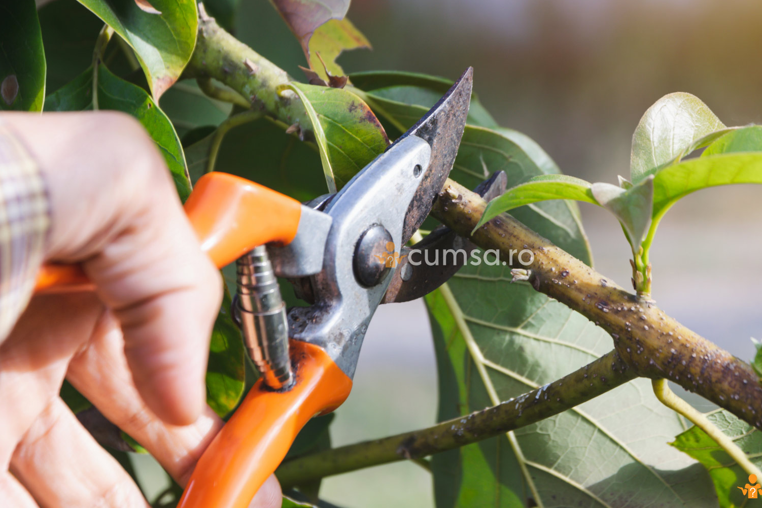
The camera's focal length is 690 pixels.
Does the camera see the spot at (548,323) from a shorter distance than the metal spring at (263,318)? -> No.
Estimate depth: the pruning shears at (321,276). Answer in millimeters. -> 205mm.
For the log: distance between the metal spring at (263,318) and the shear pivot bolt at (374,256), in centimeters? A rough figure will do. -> 4cm.
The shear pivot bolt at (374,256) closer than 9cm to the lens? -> No.
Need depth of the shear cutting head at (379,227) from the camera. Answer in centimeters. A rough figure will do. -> 21cm.
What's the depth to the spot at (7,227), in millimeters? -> 125mm.
